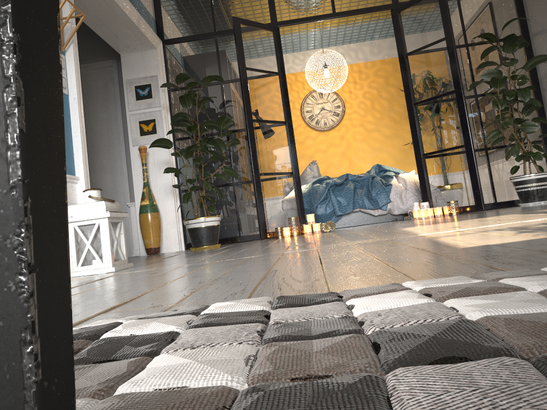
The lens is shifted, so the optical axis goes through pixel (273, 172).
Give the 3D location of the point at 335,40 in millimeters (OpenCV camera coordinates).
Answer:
(1003, -2153, 7680)

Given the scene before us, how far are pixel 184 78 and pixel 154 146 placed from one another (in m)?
0.95

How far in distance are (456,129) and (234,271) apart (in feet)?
12.5

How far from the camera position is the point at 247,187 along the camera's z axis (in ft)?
16.9

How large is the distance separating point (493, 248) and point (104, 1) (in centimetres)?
388

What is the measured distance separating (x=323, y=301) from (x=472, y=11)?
17.5 ft

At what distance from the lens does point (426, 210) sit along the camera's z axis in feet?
15.4

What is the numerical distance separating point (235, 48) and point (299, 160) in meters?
3.25

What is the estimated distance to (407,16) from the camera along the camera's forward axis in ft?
16.7

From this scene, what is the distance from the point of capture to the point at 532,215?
2.64 metres

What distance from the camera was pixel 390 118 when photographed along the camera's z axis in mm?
7763

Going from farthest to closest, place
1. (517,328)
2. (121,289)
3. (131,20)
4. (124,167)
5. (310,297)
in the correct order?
(124,167) > (131,20) > (121,289) > (310,297) > (517,328)

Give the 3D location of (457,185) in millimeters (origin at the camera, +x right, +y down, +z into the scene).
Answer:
(1835, 128, 4713)

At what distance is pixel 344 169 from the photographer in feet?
25.4

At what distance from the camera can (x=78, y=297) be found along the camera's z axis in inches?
55.7

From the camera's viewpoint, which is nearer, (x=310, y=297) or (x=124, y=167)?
(x=310, y=297)

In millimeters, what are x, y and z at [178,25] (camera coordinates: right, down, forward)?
(-1082, -1682, 5391)

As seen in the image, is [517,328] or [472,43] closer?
[517,328]

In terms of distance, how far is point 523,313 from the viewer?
0.43 meters

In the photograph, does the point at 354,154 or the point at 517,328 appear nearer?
the point at 517,328

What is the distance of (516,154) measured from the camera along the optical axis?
14.4ft

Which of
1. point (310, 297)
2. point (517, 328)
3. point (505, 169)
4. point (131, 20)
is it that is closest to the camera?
point (517, 328)

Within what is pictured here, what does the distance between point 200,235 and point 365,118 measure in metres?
4.35
